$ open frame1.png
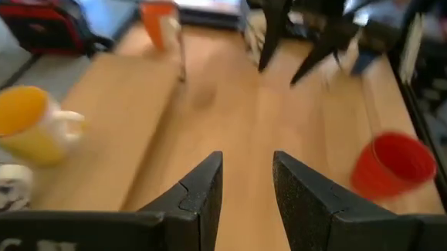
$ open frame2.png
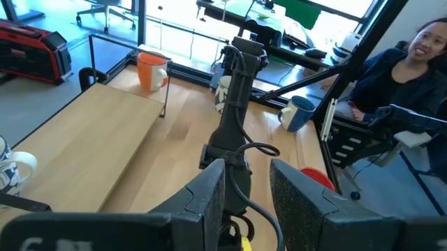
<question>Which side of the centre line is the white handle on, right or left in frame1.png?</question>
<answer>left</answer>
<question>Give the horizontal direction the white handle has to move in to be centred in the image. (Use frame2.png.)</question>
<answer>right</answer>
